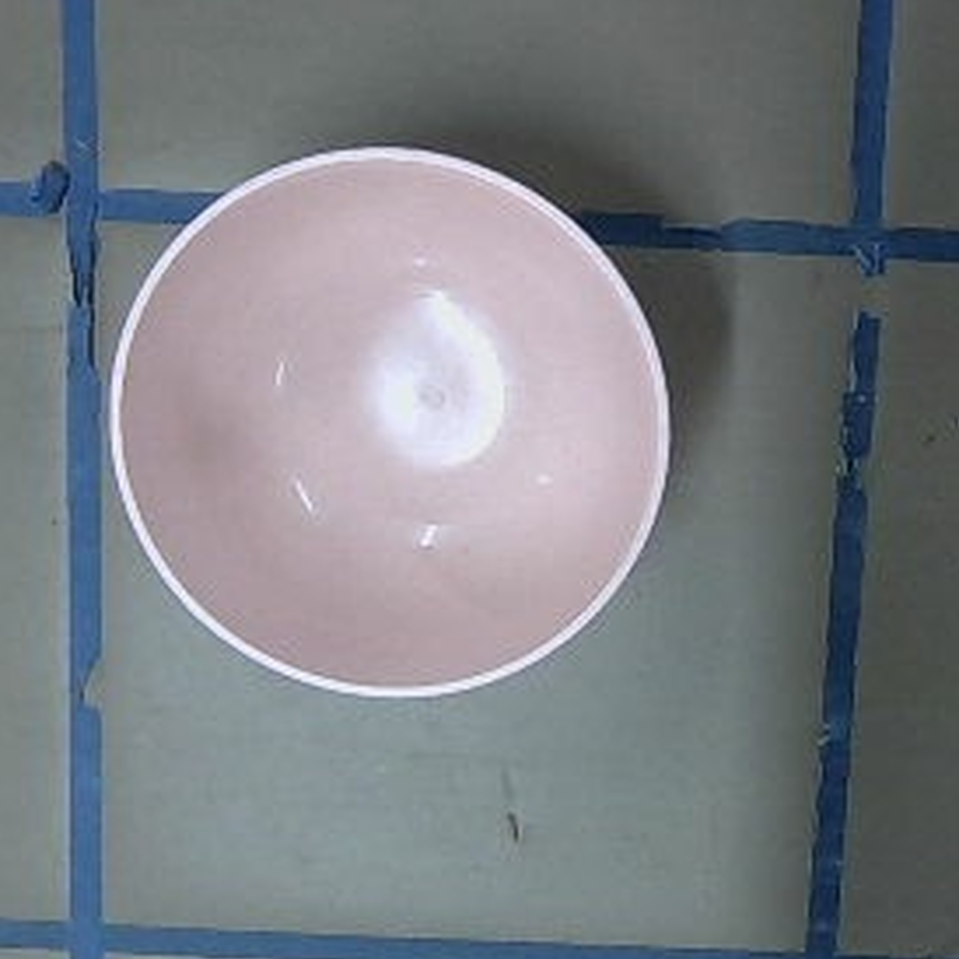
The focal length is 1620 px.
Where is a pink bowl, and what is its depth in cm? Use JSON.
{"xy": [393, 404], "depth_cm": 49.6}
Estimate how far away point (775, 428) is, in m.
0.51
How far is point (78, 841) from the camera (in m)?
0.53
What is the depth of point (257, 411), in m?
0.49
